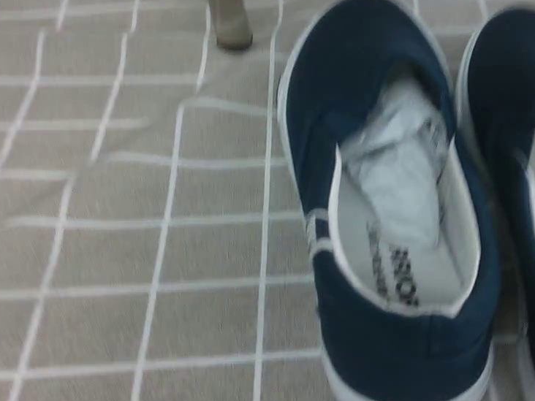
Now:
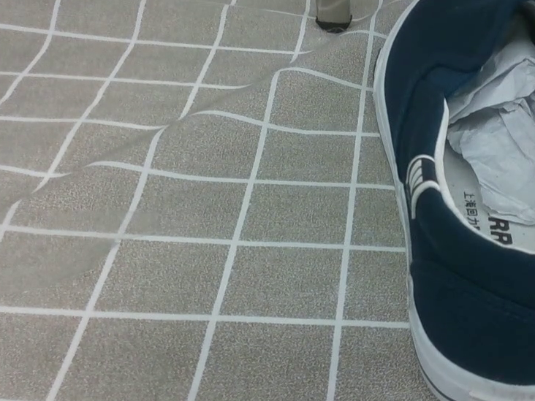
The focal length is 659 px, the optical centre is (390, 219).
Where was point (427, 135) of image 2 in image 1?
[322, 186]
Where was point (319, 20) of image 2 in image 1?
[220, 41]
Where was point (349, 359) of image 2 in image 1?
[270, 392]
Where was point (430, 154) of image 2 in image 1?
[324, 207]
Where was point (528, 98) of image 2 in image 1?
[417, 132]
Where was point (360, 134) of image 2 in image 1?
[269, 163]
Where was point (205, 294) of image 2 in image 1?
[130, 343]
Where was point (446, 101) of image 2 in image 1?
[338, 150]
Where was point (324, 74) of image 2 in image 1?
[229, 101]
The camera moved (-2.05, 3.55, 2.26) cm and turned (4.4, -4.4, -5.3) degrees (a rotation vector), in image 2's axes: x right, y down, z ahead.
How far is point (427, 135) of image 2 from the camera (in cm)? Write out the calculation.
Match in image 1: (322, 186)
Lens distortion: small
With the camera's turn undone = (322, 186) rotated by (-4.4, 4.4, 5.3) degrees = (374, 233)
Shift in y = 233 - 135 = 98 px
Pixels from centre = 233 - 219 = 14 px
Depth = (focal length · move down - pixels from centre · move ahead) / shift = (659 · 3.55 - 14 · 2.26) / 98 = (2339.45 - 31.64) / 98 = 2307.81 / 98 = 23.5 cm
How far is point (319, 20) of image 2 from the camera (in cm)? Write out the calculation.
Match in image 1: (220, 41)
Lens distortion: small
With the camera's turn undone = (220, 41) rotated by (-4.4, 4.4, 5.3) degrees = (290, 85)
Shift in y = 85 - 20 = 65 px
Pixels from centre = 85 - 219 = -134 px
Depth = (focal length · move down - pixels from centre · move ahead) / shift = (659 · 3.55 - (-134) · 2.26) / 65 = (2339.45 - (-302.84)) / 65 = 2642.29 / 65 = 40.7 cm
